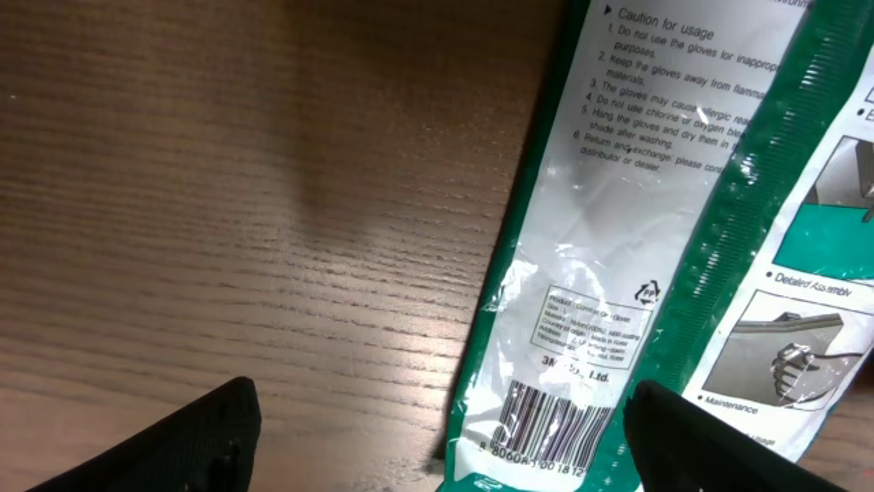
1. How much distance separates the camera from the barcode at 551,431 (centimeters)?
15
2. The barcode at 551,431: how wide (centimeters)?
3
